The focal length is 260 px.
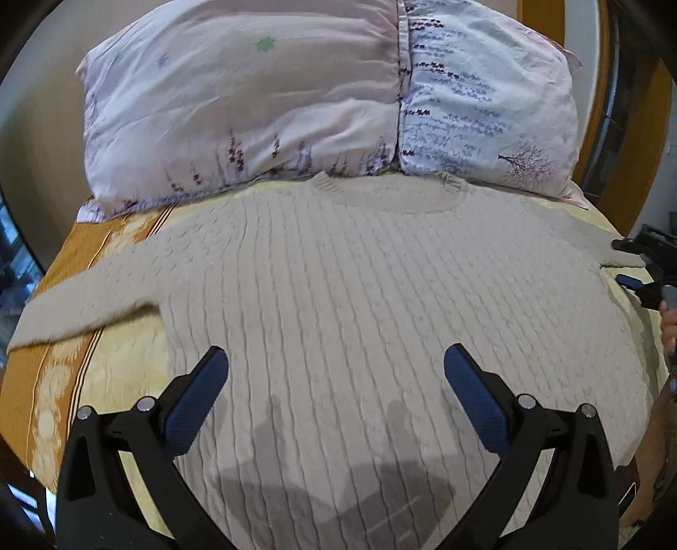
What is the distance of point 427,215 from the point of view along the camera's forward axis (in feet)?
0.946

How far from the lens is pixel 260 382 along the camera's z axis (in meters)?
0.153

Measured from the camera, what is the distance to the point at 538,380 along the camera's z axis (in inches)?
5.66

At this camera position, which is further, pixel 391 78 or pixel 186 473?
pixel 391 78

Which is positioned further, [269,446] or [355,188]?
[355,188]

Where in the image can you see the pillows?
(321,97)

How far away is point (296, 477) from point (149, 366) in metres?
0.137

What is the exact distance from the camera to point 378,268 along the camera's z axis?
22.7 centimetres

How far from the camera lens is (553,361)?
153 mm

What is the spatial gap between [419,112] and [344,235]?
9.11 inches

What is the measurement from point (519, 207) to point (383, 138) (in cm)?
22.7

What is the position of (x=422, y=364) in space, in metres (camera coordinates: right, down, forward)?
(0.058, 0.059, 0.163)

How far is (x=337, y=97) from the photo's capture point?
11.46 inches

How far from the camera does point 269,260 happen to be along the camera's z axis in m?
0.230

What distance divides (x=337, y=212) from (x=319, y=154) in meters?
0.098

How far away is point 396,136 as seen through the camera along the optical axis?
34.7 centimetres

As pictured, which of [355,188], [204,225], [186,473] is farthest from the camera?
[355,188]

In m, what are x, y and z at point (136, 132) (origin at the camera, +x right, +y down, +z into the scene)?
(-0.268, -0.194, 0.229)

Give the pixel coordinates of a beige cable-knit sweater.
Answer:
(381,305)
